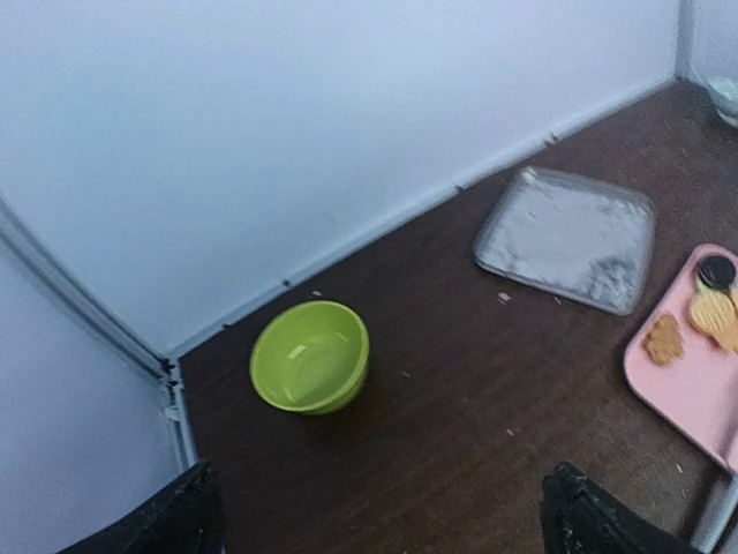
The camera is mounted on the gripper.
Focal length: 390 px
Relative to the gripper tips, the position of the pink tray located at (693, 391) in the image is higher.
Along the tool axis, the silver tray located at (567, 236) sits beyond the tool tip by 33.4 cm.
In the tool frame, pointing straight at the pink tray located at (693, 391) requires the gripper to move down.
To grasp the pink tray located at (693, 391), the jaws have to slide right.
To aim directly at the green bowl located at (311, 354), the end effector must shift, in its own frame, down.
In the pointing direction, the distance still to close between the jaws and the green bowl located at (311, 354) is 25.5 cm.
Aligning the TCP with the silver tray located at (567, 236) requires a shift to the right.
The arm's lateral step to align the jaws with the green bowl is 7.1 cm to the left.
